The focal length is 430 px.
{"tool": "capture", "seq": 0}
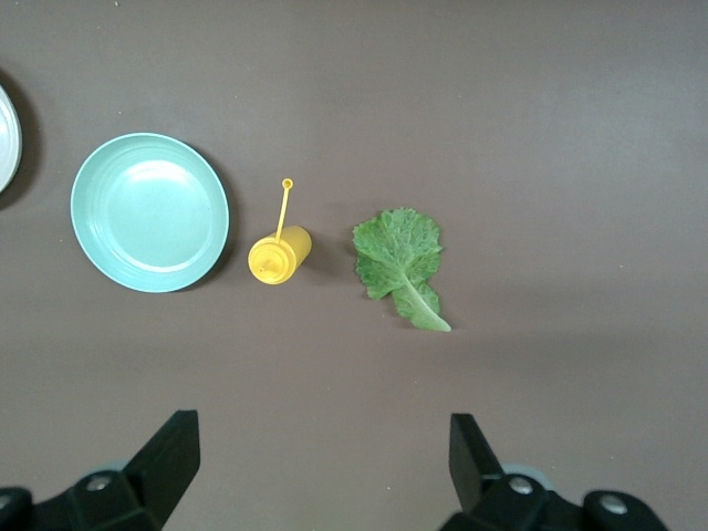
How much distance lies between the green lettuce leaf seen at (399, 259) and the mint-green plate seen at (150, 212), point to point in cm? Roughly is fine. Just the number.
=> 33
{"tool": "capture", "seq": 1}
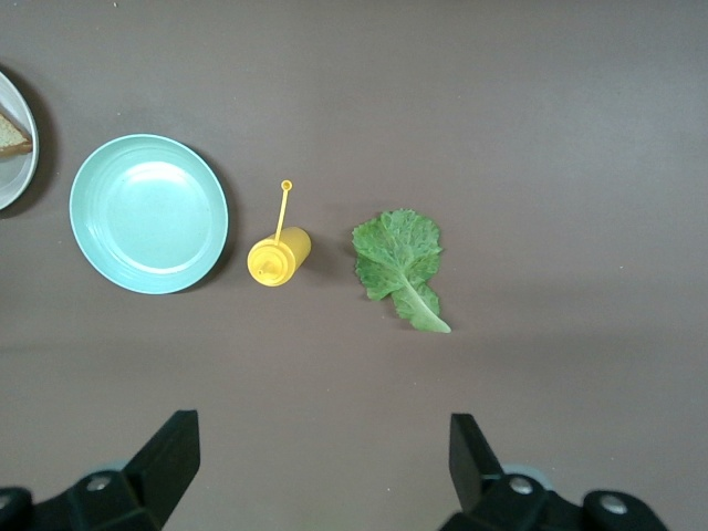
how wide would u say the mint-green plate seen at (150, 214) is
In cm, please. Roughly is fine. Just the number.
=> 20
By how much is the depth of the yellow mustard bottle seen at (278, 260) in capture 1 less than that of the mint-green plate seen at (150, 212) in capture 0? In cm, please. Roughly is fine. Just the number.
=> 14
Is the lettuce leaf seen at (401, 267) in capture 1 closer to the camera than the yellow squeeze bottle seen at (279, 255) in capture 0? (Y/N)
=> N
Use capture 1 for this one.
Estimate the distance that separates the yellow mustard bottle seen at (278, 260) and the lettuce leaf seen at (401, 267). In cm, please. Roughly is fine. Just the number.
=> 18
